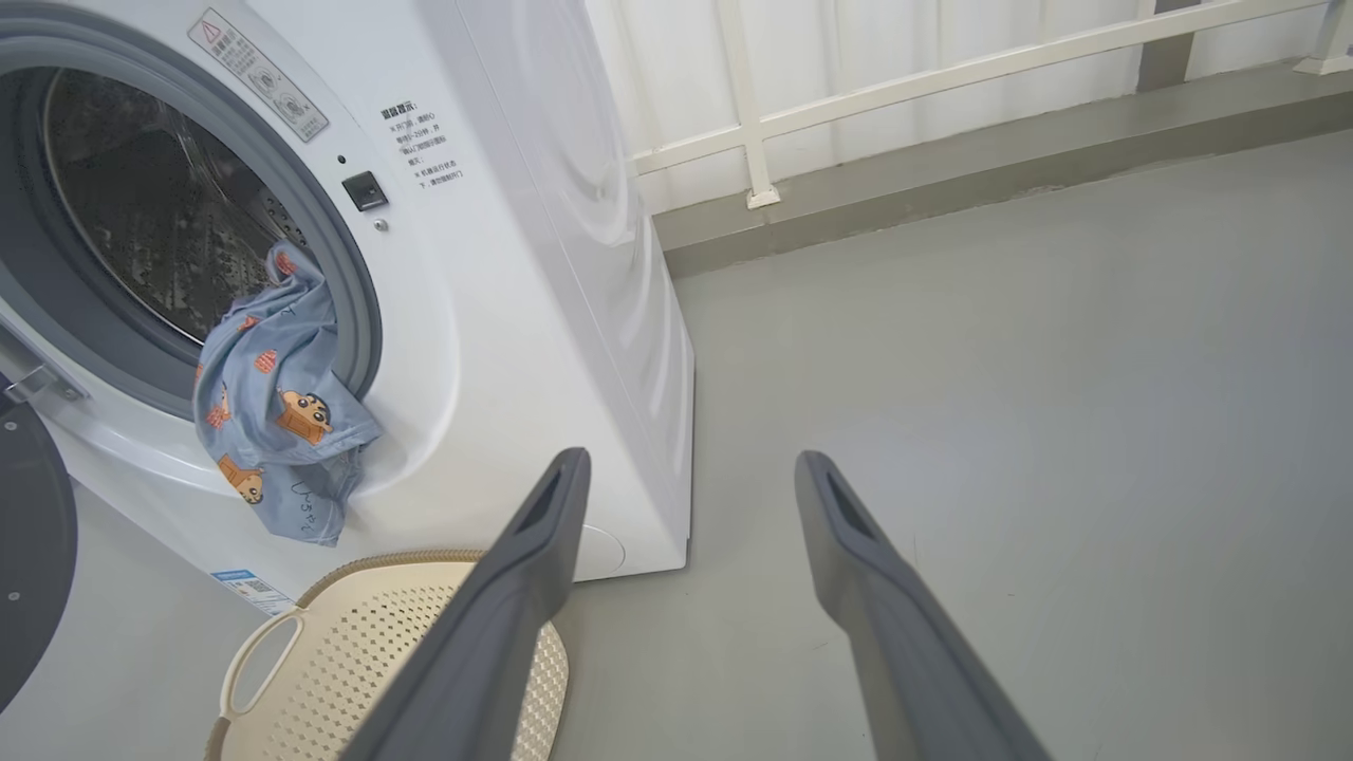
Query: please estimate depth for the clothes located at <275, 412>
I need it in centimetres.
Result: 40.4
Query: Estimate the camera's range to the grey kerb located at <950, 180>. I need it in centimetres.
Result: 87.6
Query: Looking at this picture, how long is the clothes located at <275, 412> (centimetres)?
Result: 22.9
